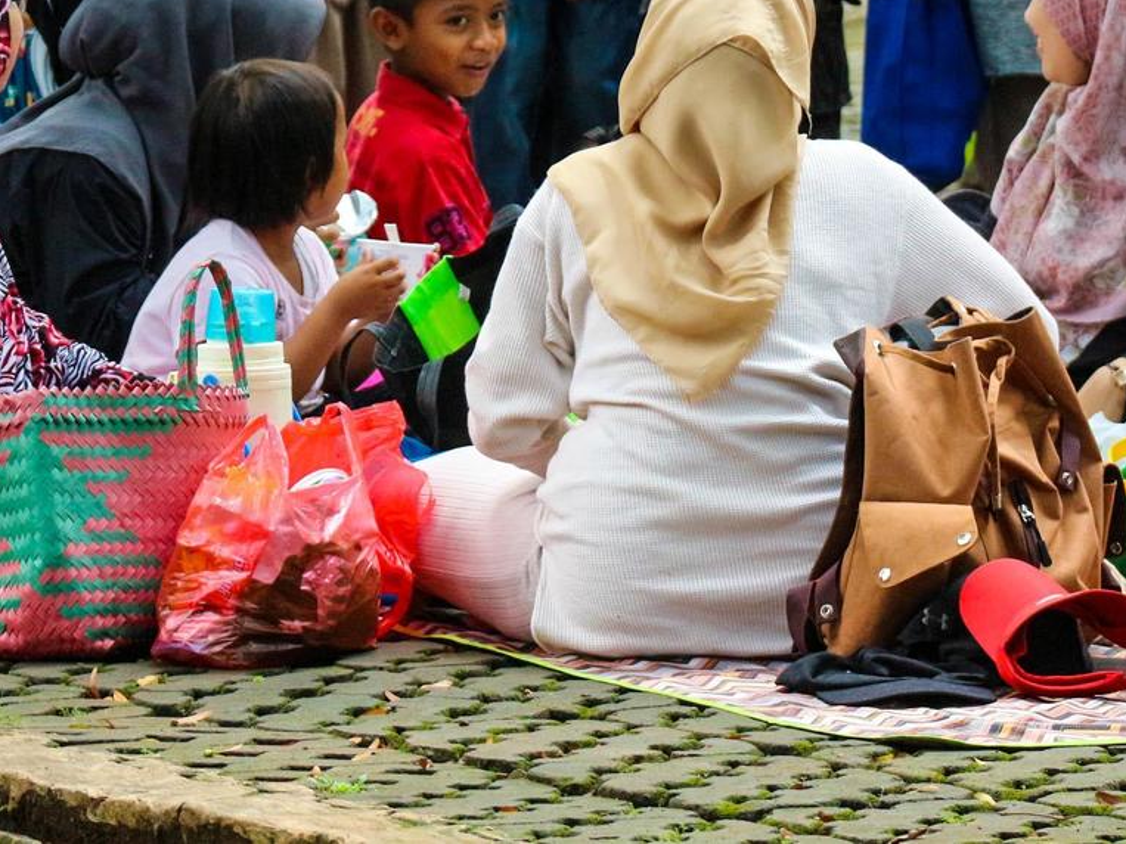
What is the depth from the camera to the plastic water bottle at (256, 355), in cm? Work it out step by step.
Opposite edges: (248, 286), (249, 417)
Physical span across the view ≈ 20.0 cm
Apparent span = √((249 - 248)² + (417 - 286)²) = 131 px
Focal length ≈ 6430 px
Depth = focal length × physical span / apparent span = 6430 × 20.0 / 131 = 981.7 cm
